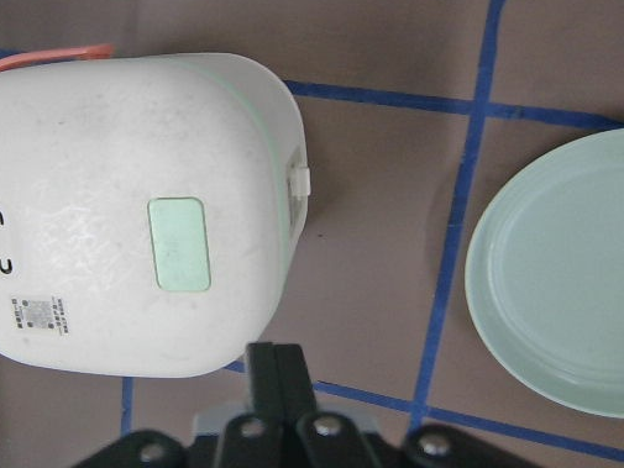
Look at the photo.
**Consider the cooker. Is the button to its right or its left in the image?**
right

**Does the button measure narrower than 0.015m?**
no

